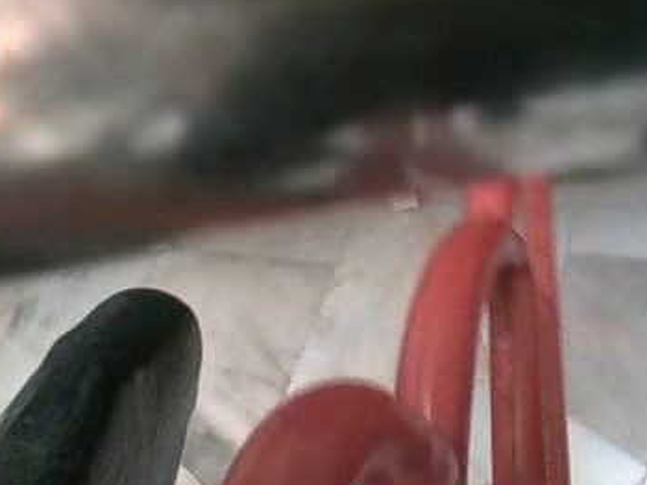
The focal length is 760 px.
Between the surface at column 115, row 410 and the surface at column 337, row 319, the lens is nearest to the surface at column 115, row 410.
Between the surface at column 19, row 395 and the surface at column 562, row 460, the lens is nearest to the surface at column 19, row 395.
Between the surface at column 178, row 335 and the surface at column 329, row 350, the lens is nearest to the surface at column 178, row 335.
